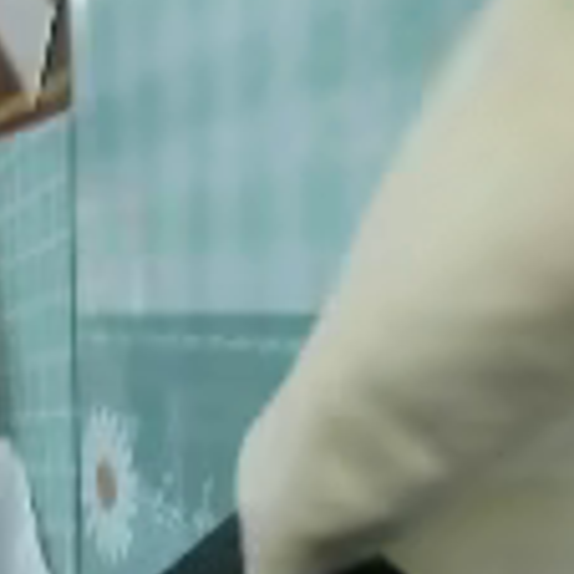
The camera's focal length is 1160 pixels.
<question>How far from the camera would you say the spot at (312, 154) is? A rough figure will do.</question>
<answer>approx. 0.64 metres</answer>
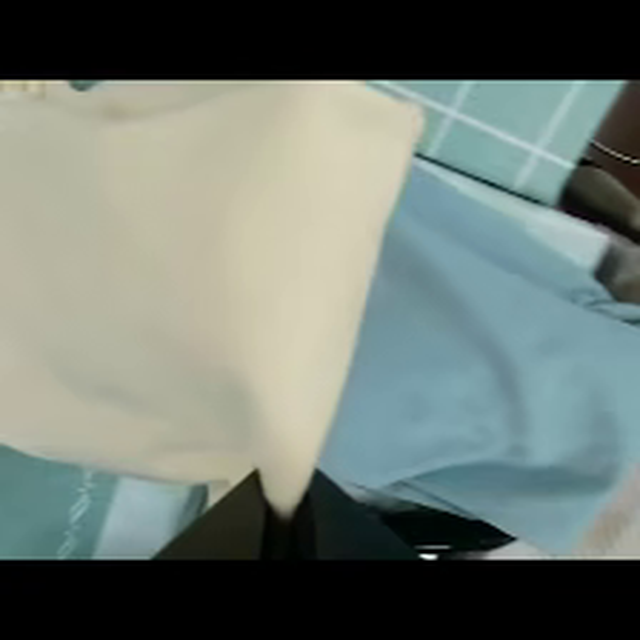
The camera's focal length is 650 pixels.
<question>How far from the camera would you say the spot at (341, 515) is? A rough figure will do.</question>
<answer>approx. 0.15 metres</answer>
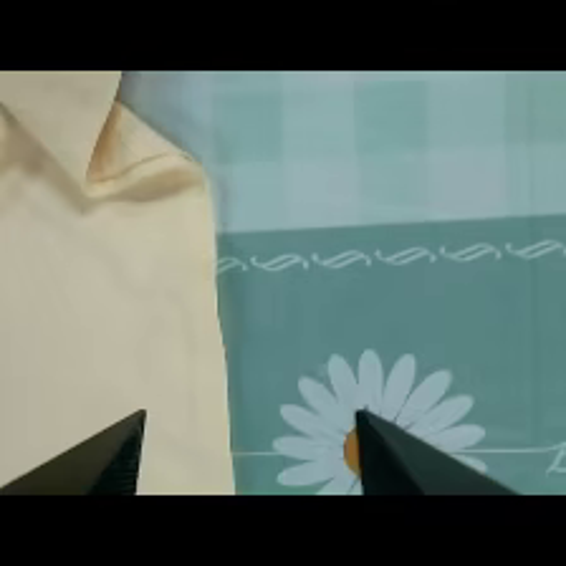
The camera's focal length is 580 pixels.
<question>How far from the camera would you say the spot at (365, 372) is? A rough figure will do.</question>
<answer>approx. 0.34 metres</answer>
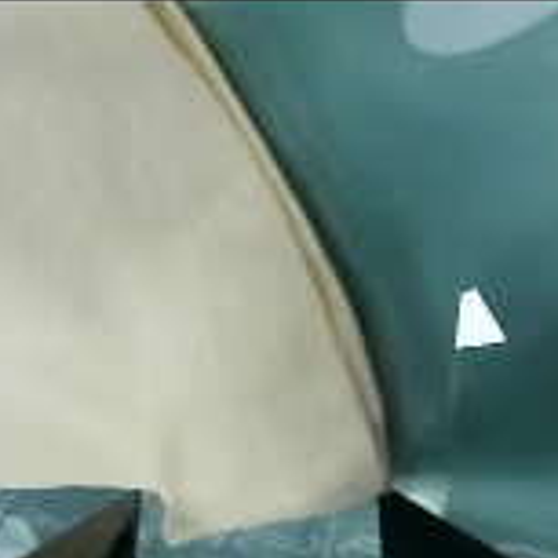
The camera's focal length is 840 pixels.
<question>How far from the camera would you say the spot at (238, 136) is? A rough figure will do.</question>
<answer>approx. 0.13 metres</answer>
